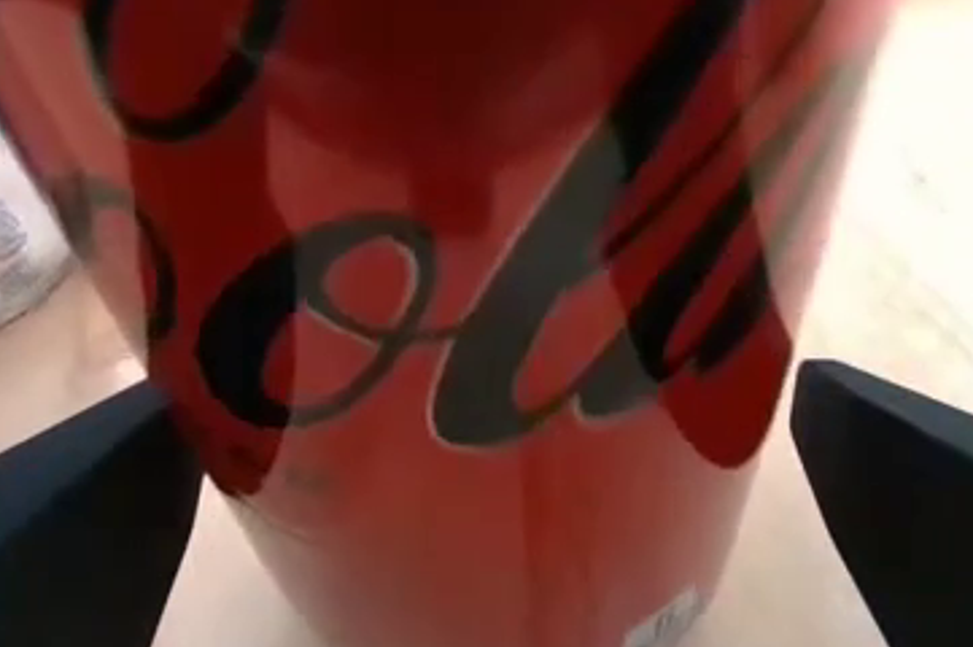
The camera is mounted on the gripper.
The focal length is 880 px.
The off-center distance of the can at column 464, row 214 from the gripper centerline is 8 millimeters to the left.
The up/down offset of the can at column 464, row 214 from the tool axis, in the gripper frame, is 38 millimeters up.
